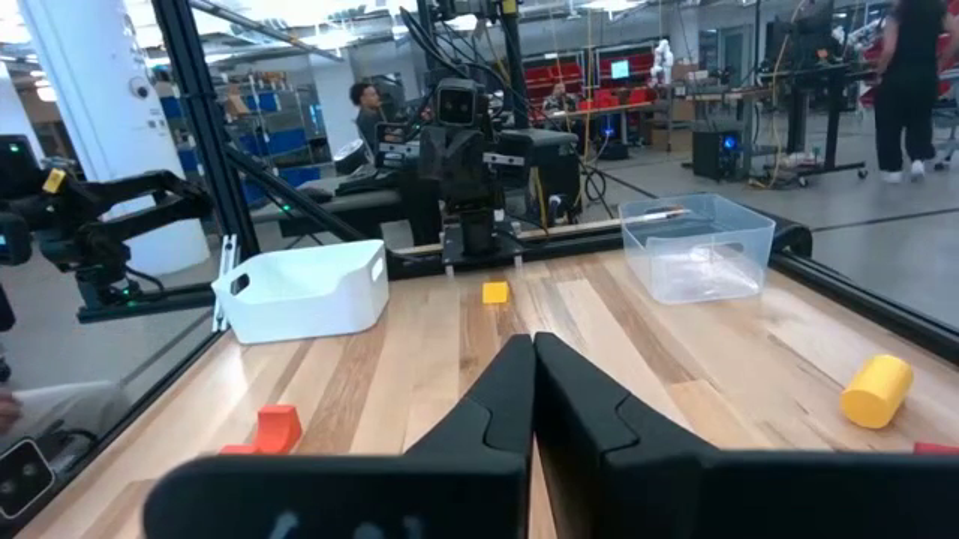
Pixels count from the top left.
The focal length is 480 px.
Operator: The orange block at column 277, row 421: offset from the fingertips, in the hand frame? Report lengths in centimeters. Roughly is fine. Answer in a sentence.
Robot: The three-part move needed to put the fingertips on the orange block at column 277, row 421 is 18 centimeters to the left, 20 centimeters down and 23 centimeters forward.
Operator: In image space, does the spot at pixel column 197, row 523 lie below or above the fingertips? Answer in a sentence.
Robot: The spot at pixel column 197, row 523 appears below the fingertips in the frame.
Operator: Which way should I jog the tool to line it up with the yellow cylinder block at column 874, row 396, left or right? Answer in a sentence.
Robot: To grasp the yellow cylinder block at column 874, row 396, the jaws have to slide right.
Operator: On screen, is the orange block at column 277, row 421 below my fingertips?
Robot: Yes.
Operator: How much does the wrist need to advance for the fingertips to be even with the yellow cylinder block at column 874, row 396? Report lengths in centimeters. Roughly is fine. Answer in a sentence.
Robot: The approach-axis offset between the TCP and the yellow cylinder block at column 874, row 396 is 18 centimeters.
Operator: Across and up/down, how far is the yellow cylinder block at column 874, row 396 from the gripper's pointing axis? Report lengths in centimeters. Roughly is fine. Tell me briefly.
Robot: Go 25 centimeters to the right and 14 centimeters down.
